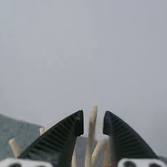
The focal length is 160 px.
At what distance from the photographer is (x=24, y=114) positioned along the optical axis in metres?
0.557

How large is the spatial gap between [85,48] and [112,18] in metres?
0.088

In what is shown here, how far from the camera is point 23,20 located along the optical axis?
1.292ft

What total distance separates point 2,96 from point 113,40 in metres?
0.431

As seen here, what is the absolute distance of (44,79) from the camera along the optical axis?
0.452 metres

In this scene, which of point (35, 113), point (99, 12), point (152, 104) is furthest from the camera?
point (35, 113)

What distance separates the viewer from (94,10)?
0.313 m

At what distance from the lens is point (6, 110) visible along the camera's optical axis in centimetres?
58.8

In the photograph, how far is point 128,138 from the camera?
88 mm

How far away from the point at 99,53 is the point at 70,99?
168 mm

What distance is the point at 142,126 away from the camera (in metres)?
0.387

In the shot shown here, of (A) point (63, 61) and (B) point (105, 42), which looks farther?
(A) point (63, 61)

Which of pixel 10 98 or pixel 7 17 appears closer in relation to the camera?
pixel 7 17

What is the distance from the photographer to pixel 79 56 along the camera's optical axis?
37.5cm

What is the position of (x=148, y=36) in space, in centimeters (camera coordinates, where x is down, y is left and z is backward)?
(-8.8, -12.3, -28.9)

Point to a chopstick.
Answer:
(91, 139)

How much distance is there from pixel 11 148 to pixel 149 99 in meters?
0.391

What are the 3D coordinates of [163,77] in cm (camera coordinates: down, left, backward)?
(-1.3, -16.3, -31.0)
